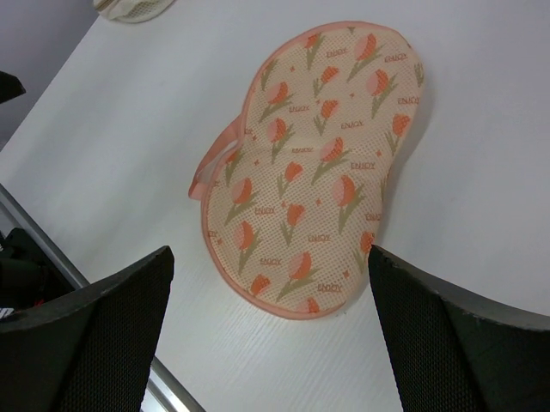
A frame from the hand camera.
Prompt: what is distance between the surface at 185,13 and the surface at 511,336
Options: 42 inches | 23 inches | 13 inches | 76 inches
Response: 23 inches

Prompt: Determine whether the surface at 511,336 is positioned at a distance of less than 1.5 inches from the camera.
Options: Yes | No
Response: No

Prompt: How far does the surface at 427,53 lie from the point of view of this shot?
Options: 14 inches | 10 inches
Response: 14 inches

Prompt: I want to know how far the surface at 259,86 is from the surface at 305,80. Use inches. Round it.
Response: 2 inches

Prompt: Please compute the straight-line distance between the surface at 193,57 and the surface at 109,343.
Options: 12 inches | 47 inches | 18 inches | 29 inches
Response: 18 inches

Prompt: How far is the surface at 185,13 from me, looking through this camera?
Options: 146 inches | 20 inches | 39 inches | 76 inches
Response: 20 inches

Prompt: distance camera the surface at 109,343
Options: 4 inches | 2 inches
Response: 4 inches

